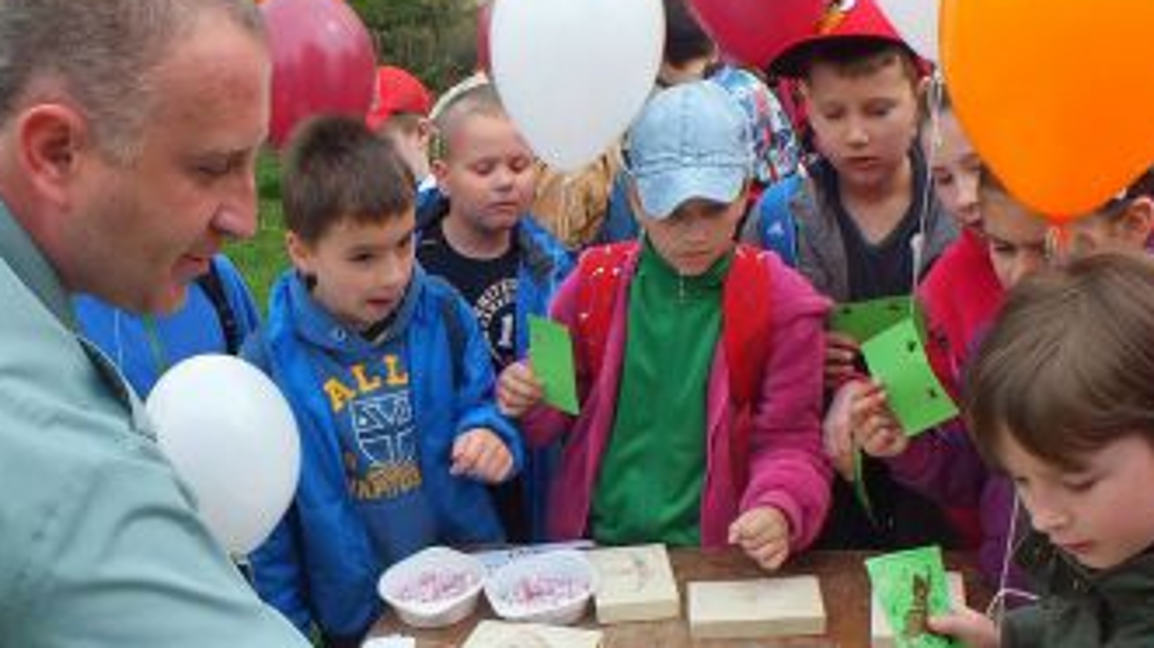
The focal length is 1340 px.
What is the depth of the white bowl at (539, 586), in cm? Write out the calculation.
Edge pixels: (483, 586), (594, 586)
Actual size ≈ 18.9 cm
Size in pixels = 594 - 483 = 111 px
Distance from the camera = focal length * actual size / size in pixels = 1340 * 18.9 / 111 = 228.2 cm
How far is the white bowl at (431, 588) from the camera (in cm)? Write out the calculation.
Edge pixels: (377, 587), (483, 587)
Actual size ≈ 18.5 cm
Size in pixels = 483 - 377 = 106 px
Distance from the camera = focal length * actual size / size in pixels = 1340 * 18.5 / 106 = 233.9 cm
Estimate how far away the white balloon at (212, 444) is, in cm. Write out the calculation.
Edge pixels: (172, 365), (272, 534)
Actual size ≈ 32.3 cm
Size in pixels = sqrt((272 - 172)^2 + (534 - 365)^2) = 196 px
Distance from the camera = focal length * actual size / size in pixels = 1340 * 32.3 / 196 = 220.8 cm
